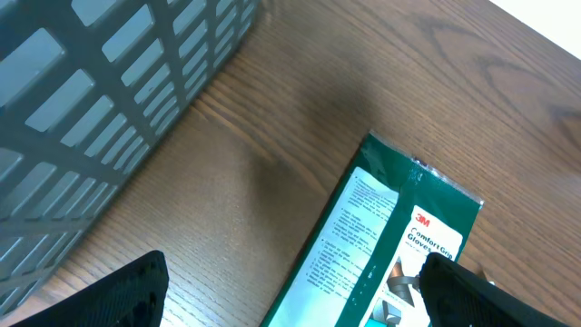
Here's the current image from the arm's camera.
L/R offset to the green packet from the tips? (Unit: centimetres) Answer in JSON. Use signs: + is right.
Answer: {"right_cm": 10.2}
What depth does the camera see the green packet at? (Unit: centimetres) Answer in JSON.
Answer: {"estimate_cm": 28.3}
